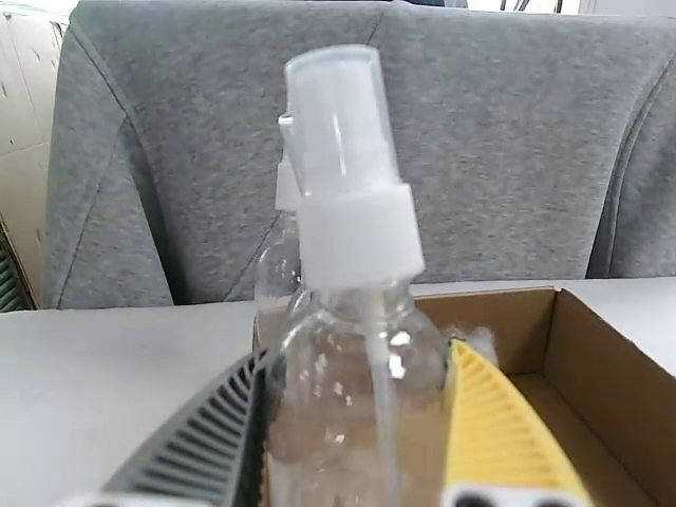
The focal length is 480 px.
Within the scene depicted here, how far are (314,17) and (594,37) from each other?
171 mm

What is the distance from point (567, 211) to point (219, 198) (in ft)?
0.809

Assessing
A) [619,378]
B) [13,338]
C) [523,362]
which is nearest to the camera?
[619,378]

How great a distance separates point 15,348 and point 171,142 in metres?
0.160

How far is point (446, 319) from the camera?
0.806 ft

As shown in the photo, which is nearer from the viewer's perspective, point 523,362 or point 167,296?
point 523,362

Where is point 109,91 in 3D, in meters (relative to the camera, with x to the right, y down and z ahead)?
(-0.142, -0.102, 0.297)

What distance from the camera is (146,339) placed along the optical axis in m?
0.305

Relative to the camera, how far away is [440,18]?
276 mm

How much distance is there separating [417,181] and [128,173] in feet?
0.632

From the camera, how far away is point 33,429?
0.763ft

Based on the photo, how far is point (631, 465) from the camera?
0.203m

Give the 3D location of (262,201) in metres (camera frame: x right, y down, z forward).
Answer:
(-0.051, -0.036, 0.320)

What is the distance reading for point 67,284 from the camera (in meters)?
0.337

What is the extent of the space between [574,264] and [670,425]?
7.95 inches

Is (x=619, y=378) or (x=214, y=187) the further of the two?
(x=214, y=187)

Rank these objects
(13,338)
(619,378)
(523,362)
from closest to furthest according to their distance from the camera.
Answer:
(619,378), (523,362), (13,338)

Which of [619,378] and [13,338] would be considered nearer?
[619,378]

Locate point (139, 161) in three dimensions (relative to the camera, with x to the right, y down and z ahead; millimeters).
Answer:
(-134, -63, 321)

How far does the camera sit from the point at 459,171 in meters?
0.320

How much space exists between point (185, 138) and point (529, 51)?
22.0cm

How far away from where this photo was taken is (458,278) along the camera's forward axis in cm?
36.1

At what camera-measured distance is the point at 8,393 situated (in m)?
0.256
